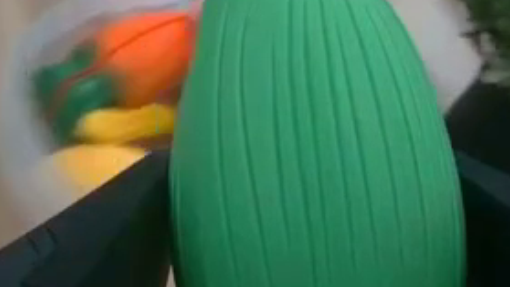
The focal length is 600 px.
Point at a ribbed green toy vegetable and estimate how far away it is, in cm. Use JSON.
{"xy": [322, 260], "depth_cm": 7.6}
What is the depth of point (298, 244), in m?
0.08
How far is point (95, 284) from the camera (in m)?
0.07
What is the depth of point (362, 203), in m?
0.08
